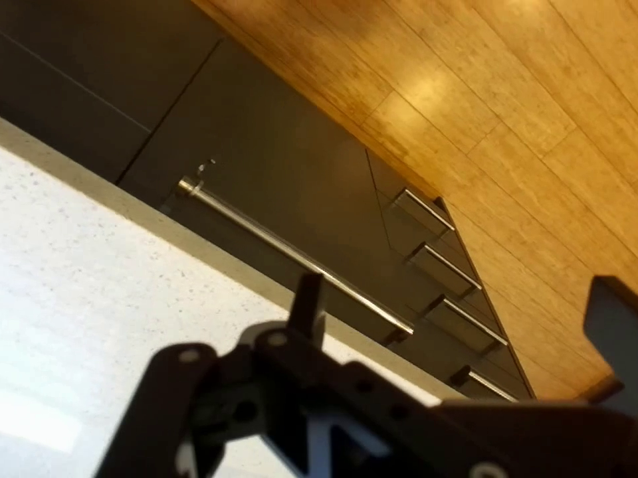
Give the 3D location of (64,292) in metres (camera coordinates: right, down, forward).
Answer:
(-0.232, 0.049, 0.470)

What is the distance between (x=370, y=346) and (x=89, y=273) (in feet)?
0.990

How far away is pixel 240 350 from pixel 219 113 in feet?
2.275

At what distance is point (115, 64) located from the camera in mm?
660

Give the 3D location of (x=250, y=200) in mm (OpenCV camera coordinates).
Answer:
(-84, -47, 614)

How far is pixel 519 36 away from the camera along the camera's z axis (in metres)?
1.217

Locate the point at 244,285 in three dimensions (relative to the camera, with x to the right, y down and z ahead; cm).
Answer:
(-7.0, 4.4, 47.7)

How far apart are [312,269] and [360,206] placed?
0.371 meters

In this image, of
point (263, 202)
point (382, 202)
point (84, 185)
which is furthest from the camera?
point (382, 202)

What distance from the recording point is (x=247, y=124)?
0.804 meters

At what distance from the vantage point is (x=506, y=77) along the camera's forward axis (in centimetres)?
127.0

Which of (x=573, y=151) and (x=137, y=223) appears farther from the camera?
(x=573, y=151)

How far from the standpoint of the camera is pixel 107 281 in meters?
0.464

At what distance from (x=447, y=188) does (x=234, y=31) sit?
0.728 metres

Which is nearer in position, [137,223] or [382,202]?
[137,223]

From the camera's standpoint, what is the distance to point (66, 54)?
59.7 cm

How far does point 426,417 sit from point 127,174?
469mm

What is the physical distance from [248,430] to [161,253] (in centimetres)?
35.5

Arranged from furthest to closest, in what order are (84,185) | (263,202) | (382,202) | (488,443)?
(382,202) > (263,202) > (84,185) > (488,443)

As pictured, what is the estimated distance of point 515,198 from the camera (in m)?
1.465

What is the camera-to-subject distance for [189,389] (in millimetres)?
99

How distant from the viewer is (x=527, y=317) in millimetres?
1734

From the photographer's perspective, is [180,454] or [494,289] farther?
[494,289]
